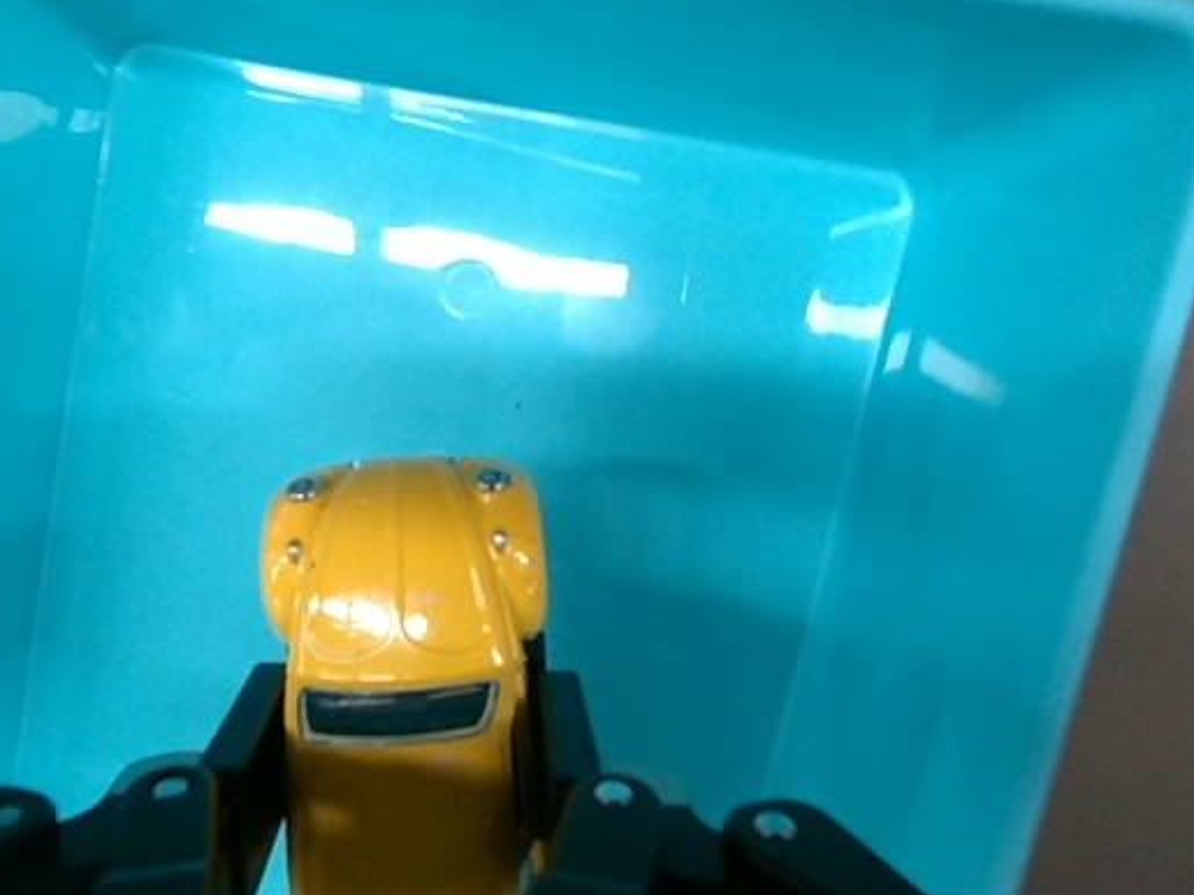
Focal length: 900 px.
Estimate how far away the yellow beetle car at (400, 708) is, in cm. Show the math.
Real span ≈ 3.6 cm
Endpoints: (286, 708), (522, 708)
Apparent span = 522 − 286 = 236 px
Distance = focal length × real span / apparent span = 900 × 3.6 / 236 = 13.7 cm
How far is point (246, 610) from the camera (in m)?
0.261
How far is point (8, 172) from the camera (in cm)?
22.1
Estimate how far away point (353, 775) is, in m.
0.131
